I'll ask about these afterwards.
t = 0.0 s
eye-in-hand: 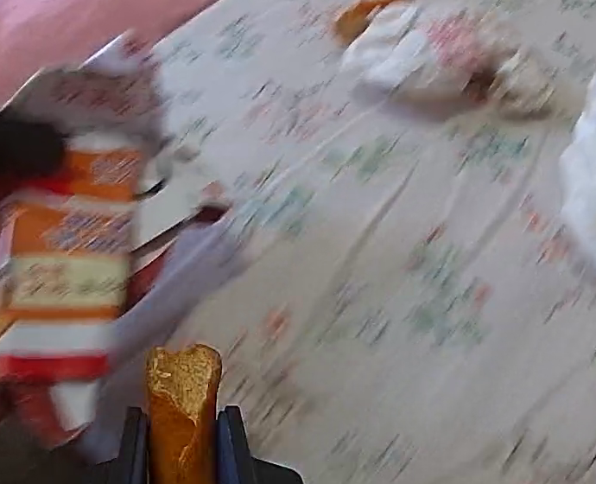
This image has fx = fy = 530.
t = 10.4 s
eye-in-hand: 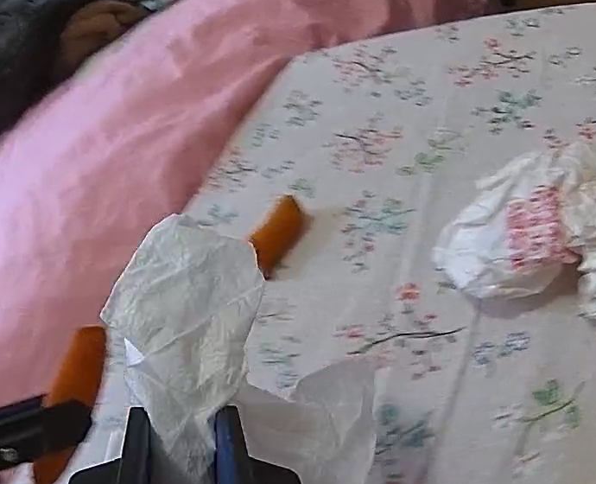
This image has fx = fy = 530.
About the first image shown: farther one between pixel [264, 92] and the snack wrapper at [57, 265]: pixel [264, 92]
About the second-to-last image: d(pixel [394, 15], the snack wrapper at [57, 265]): 0.210m
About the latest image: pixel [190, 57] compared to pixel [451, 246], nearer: pixel [451, 246]
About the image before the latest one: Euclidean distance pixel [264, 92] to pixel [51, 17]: 0.172m
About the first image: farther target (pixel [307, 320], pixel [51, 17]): pixel [51, 17]
